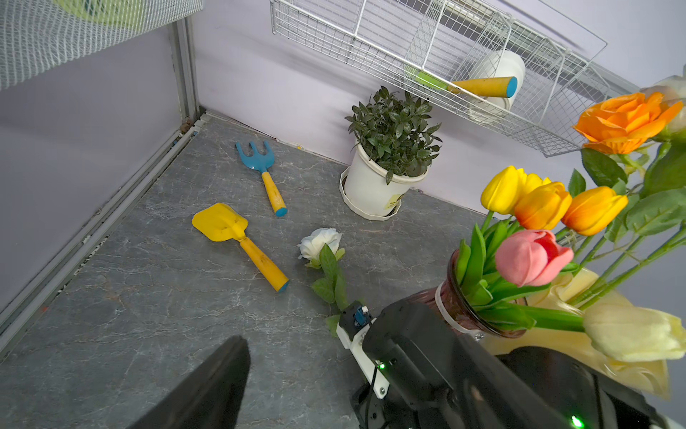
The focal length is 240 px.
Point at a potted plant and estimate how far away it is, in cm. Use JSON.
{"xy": [396, 151], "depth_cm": 47.5}
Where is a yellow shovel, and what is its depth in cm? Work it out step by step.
Position in the image: (222, 225)
Edge pixels: (203, 210), (278, 268)
Apparent span = sqrt((278 - 203)^2 + (268 - 210)^2) = 95 px
Physical span: about 16.9 cm
Depth = focal length * physical span / apparent span = 240 * 16.9 / 95 = 42.7 cm
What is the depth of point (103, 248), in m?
0.35
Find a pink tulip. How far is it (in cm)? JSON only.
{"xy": [532, 258], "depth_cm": 16.3}
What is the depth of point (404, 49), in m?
0.48
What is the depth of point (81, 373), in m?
0.27
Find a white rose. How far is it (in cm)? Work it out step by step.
Position in the image: (325, 236)
Edge pixels: (300, 253), (341, 234)
Apparent span = sqrt((341 - 300)^2 + (253 - 234)^2) = 45 px
Physical span: about 7.8 cm
Depth = focal length * physical span / apparent span = 240 * 7.8 / 45 = 41.6 cm
